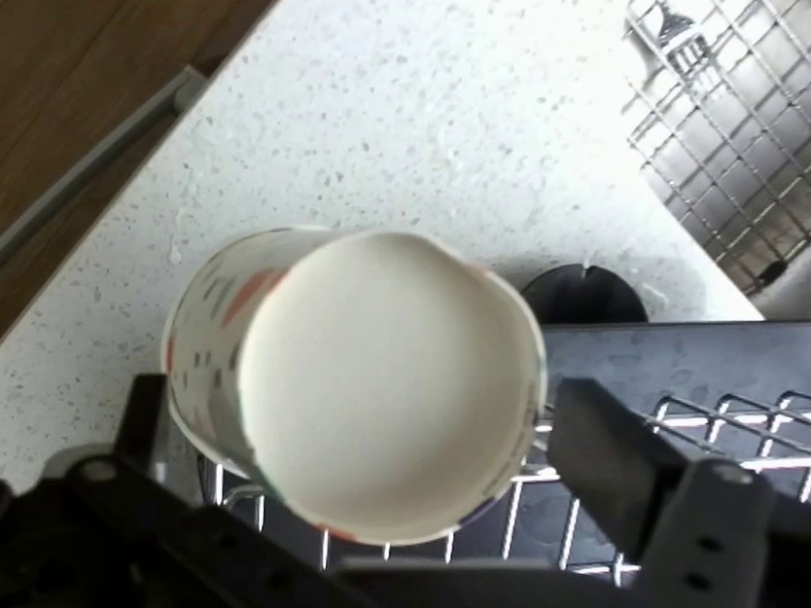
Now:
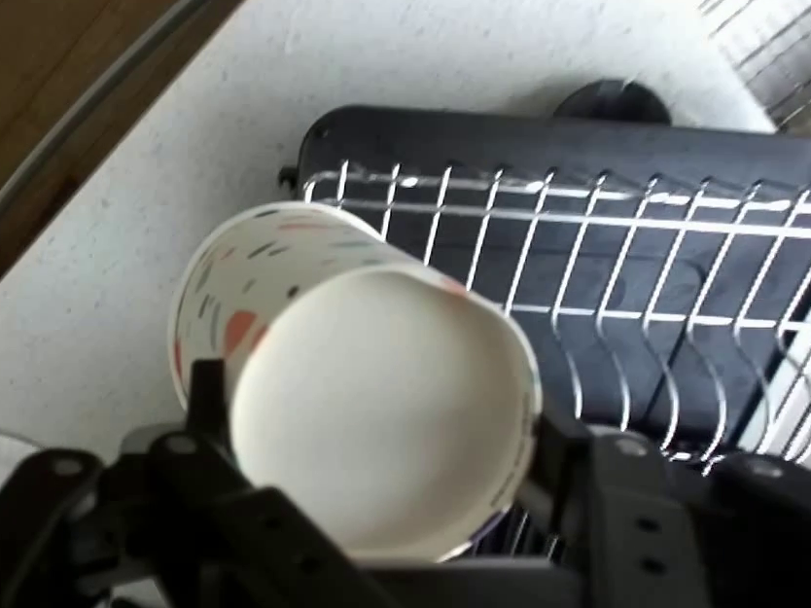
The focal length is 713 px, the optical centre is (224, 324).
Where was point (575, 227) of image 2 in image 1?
hidden
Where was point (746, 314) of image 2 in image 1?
hidden
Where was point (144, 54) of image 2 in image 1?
[1, 262]
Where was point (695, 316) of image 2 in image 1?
hidden
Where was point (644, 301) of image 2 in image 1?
hidden
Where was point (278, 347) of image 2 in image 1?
moved
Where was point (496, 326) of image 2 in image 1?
moved
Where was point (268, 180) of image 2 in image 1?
hidden
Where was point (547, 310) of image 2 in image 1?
hidden
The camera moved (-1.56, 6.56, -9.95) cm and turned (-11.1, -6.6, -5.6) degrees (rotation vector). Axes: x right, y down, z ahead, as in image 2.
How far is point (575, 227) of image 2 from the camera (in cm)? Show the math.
In image 1: hidden, so can't triangulate
Depth ≈ 36.6 cm
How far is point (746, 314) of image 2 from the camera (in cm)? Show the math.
In image 1: hidden, so can't triangulate
Depth ≈ 38.5 cm
